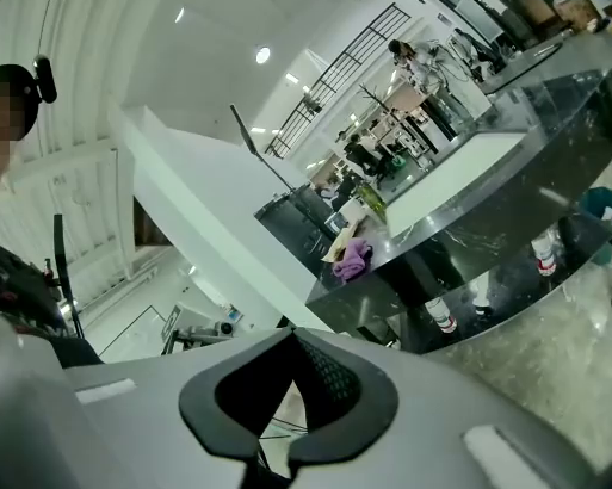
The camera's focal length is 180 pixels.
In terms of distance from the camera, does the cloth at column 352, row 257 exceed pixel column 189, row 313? Yes.
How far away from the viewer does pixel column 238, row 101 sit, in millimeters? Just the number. 4621
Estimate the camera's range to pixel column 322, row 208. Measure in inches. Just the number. 90.9
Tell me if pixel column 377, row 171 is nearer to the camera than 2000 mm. No.
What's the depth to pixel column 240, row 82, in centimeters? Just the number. 410.5
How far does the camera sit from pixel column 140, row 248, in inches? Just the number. 92.1
